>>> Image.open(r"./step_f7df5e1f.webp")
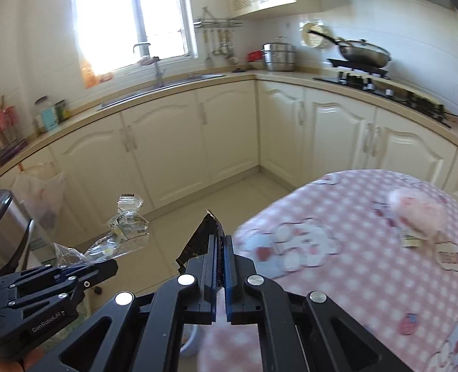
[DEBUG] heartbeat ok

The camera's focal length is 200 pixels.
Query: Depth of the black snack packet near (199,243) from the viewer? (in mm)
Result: Seen from the camera, the black snack packet near (199,243) lies at a depth of 135mm.
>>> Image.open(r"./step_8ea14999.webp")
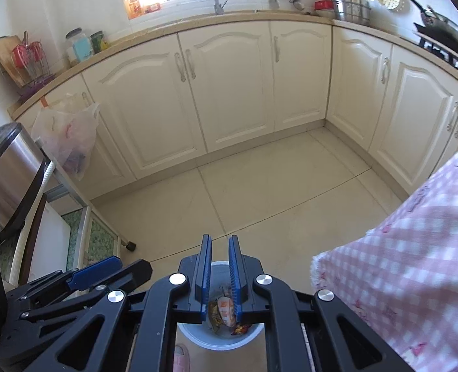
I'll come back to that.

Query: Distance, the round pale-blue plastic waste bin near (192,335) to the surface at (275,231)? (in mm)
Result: The segment joining the round pale-blue plastic waste bin near (192,335) and the surface at (275,231) has a length of 563mm.
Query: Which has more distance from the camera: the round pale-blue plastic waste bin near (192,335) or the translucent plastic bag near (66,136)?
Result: Of the translucent plastic bag near (66,136) and the round pale-blue plastic waste bin near (192,335), the one sitting further away is the translucent plastic bag.
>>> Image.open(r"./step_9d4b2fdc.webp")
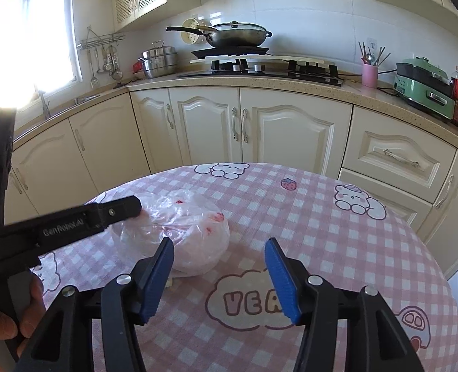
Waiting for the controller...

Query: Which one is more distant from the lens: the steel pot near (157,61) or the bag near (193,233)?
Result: In this photo, of the steel pot near (157,61) and the bag near (193,233), the more distant one is the steel pot.
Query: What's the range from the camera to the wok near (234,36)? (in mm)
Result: The camera is separated from the wok near (234,36) by 760mm.
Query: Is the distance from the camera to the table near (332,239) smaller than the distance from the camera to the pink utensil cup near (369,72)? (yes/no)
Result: Yes
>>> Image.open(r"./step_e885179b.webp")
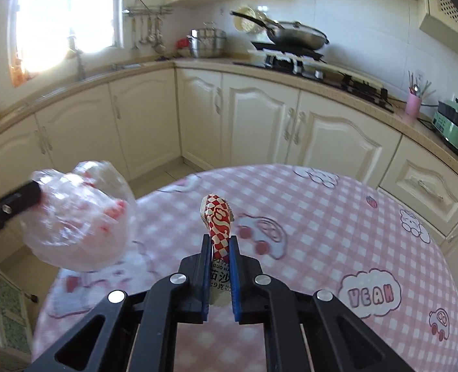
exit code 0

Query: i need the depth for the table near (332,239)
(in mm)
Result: Measured from the camera, the table near (332,239) is 206mm away.
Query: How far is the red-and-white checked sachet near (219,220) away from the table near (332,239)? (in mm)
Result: The red-and-white checked sachet near (219,220) and the table near (332,239) are 160mm apart.
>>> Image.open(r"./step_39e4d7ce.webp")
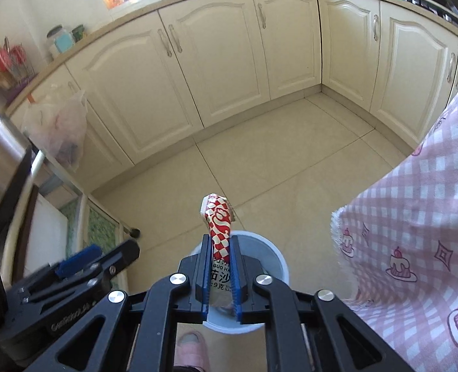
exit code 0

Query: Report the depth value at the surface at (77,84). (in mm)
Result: The distance from the camera to the surface at (77,84) is 572mm.
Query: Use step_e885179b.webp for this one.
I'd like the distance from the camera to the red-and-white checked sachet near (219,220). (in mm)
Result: From where the picture was taken, the red-and-white checked sachet near (219,220) is about 119mm away.
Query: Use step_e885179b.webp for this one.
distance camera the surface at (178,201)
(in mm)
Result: The distance between the lens and the surface at (178,201) is 243mm.
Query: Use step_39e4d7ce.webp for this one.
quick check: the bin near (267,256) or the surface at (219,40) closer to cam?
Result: The bin near (267,256) and the surface at (219,40) differ in depth, and the closer of them is the bin near (267,256).
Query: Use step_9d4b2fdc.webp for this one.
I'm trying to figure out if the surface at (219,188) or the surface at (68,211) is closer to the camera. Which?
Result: Looking at the surface at (219,188) and the surface at (68,211), what sits nearer the lens is the surface at (68,211).
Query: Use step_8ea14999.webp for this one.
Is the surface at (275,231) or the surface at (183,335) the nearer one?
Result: Between the surface at (275,231) and the surface at (183,335), the one closer to the camera is the surface at (183,335).
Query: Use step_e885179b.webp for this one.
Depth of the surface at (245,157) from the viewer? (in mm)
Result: The surface at (245,157) has a depth from the camera of 1032mm.
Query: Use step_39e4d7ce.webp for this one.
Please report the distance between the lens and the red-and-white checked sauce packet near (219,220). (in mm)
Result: The camera is separated from the red-and-white checked sauce packet near (219,220) by 117mm.
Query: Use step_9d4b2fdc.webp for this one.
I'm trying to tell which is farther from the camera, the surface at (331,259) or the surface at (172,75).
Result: Between the surface at (331,259) and the surface at (172,75), the greater distance from the camera belongs to the surface at (172,75).
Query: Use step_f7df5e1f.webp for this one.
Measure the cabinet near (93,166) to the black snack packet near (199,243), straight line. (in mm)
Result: The actual distance between the cabinet near (93,166) and the black snack packet near (199,243) is close to 1045mm.
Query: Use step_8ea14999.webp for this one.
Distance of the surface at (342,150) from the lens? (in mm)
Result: The range from the camera to the surface at (342,150) is 1123mm.
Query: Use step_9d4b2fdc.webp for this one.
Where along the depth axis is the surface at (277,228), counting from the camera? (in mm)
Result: In camera coordinates, the surface at (277,228) has a depth of 202mm.
